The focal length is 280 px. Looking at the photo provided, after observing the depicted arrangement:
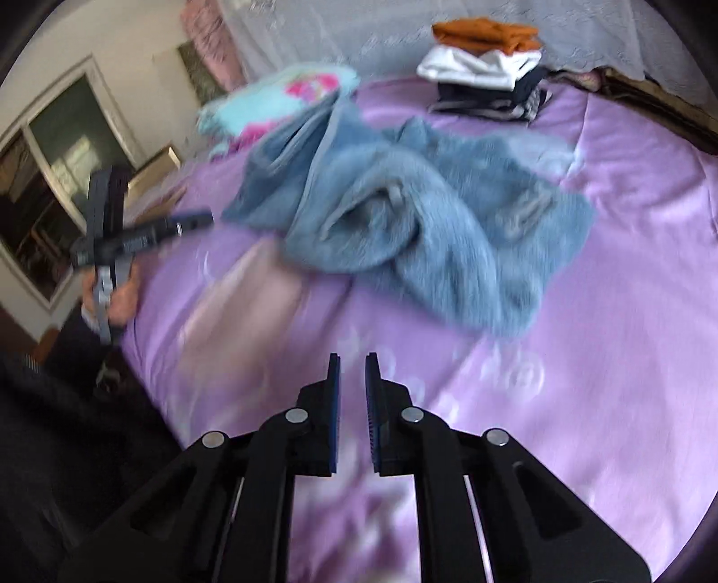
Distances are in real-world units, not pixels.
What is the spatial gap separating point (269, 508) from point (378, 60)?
97.7 cm

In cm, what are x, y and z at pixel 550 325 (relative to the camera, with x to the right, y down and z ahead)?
(9.5, 1.6, 10.9)

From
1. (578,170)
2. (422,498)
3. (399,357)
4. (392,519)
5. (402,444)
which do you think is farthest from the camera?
(578,170)

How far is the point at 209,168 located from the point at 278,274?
45.8 cm

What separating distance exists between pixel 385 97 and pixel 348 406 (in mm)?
541

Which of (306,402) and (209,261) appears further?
(209,261)

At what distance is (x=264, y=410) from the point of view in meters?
0.131

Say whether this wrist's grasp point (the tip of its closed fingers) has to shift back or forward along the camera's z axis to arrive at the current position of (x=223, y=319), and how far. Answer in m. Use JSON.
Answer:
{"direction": "forward", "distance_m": 0.048}

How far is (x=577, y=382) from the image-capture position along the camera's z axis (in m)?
0.089

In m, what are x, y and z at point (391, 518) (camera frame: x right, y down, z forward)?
(0.016, 0.098, 0.089)

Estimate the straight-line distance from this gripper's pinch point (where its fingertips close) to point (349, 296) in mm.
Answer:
46

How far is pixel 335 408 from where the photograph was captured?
0.080 meters

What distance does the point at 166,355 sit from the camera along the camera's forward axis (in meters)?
0.174

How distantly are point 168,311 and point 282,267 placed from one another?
116 mm

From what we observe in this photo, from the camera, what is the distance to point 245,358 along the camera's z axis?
15.4cm

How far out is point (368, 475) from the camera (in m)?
0.104

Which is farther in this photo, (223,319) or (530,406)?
(223,319)

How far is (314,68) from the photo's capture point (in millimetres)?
570

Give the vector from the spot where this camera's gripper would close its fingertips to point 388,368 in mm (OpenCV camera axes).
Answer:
(15, 0, 0)

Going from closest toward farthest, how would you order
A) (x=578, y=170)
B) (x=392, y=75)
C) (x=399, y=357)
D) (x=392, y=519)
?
(x=392, y=519) < (x=399, y=357) < (x=578, y=170) < (x=392, y=75)

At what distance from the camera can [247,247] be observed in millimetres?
220

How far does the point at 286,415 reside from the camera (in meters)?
0.071

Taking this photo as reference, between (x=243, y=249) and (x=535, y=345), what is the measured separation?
222 mm

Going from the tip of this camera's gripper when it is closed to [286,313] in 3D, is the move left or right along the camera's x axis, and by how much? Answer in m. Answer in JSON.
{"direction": "left", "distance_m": 0.044}

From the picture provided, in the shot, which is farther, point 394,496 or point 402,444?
point 394,496

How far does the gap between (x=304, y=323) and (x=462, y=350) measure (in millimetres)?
89

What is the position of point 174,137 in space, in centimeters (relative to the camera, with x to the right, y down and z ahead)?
(-115.3, -98.9, 125.4)
